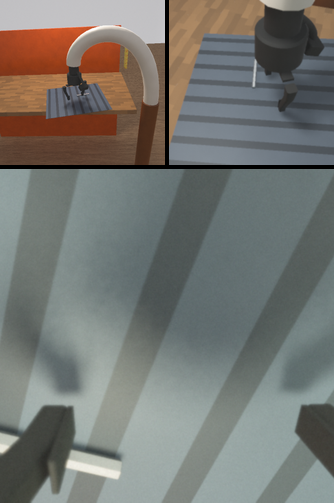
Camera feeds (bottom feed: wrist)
you're the gripper. is the driver bit near (7, 438) less than 2 inches from your fingertips? True or false? false
